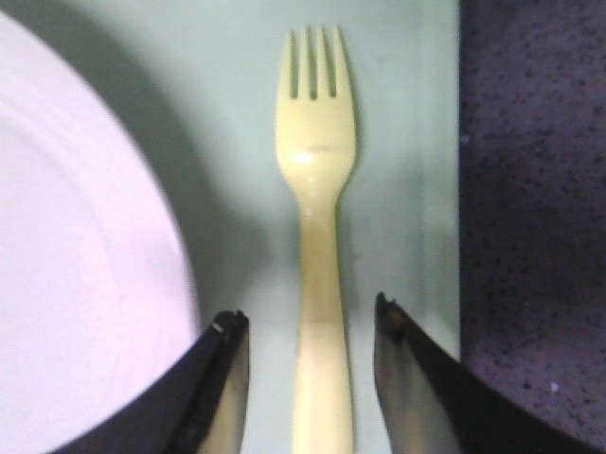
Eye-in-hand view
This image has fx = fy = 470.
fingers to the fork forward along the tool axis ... 0.048 meters
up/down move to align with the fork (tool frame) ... 0.049 meters up
